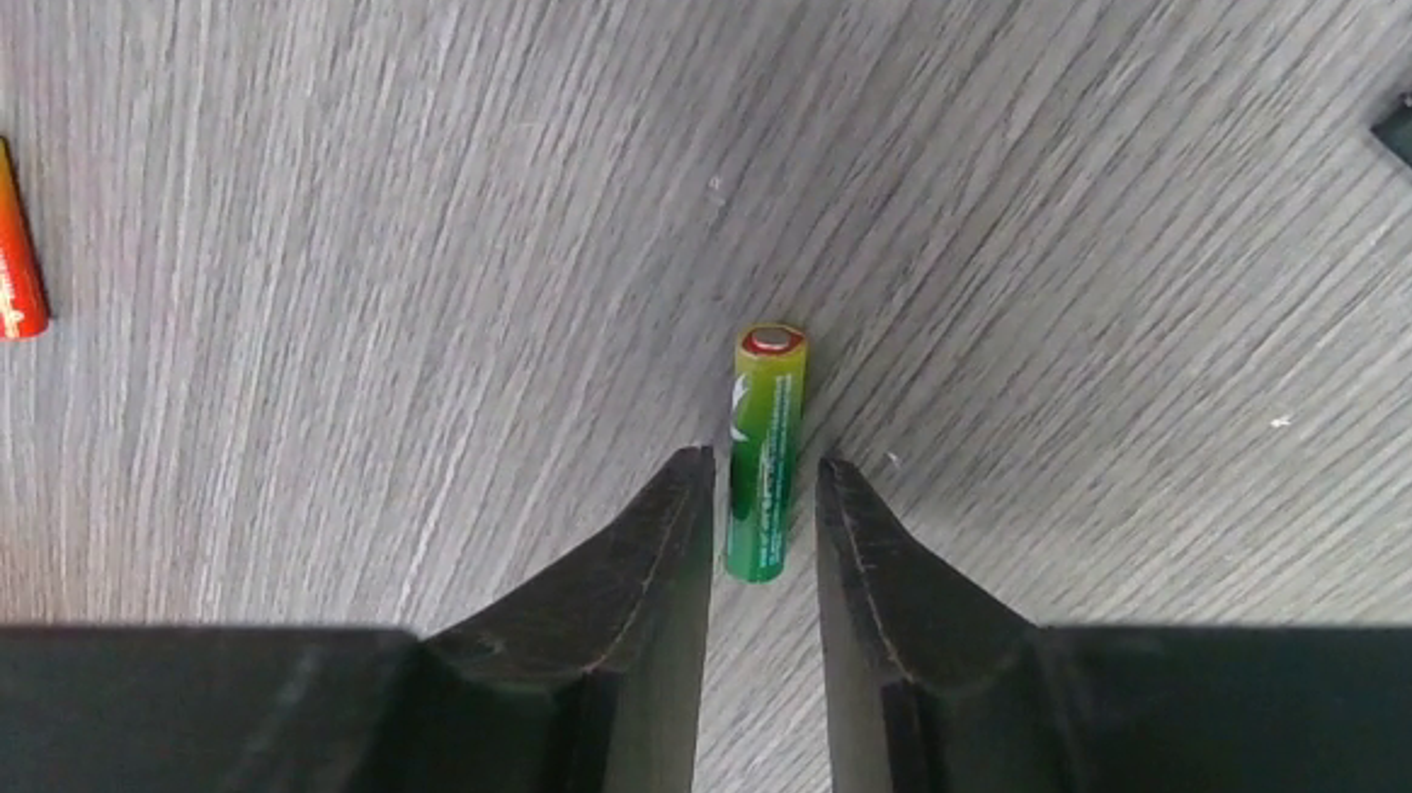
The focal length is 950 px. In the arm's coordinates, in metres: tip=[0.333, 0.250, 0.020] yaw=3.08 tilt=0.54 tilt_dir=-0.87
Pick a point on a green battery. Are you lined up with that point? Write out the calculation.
Green battery: pixel (772, 352)
Spot straight below the gripper: (762, 484)
Offset right in the picture ≈ 0.002 m
Offset up in the picture ≈ 0.024 m
Picture right, in the arm's axes = (cos(yaw), sin(yaw)) = (cos(3.08), sin(3.08)) = (-0.998, 0.062)
Picture up, in the arm's axes = (-sin(yaw), cos(yaw)) = (-0.062, -0.998)
Move = offset right · picture right + offset up · picture up = 0.002 · (-0.998, 0.062) + 0.024 · (-0.062, -0.998) = (-0.003, -0.024) m
New position = tip + move = (0.333, 0.250) + (-0.003, -0.024) = (0.330, 0.226) m
Distance to move = √((-0.003)² + (-0.024)²) = 0.024 m
Lined up (within 0.02 m)? 0.024 ≥ 0.02, so no
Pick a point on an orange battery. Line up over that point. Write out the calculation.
Orange battery: pixel (25, 311)
Spot straight below the gripper: (762, 484)
Offset right in the picture ≈ -0.164 m
Offset up in the picture ≈ 0.003 m
Picture right, in the arm's axes = (cos(yaw), sin(yaw)) = (cos(3.08), sin(3.08)) = (-0.998, 0.062)
Picture up, in the arm's axes = (-sin(yaw), cos(yaw)) = (-0.062, -0.998)
Move = offset right · picture right + offset up · picture up = -0.164 · (-0.998, 0.062) + 0.003 · (-0.062, -0.998) = (0.163, -0.013) m
New position = tip + move = (0.333, 0.250) + (0.163, -0.013) = (0.496, 0.237) m
Distance to move = √(0.163² + (-0.013)²) = 0.164 m
Already lined up (within 0.02 m)? 0.164 ≥ 0.02, so no
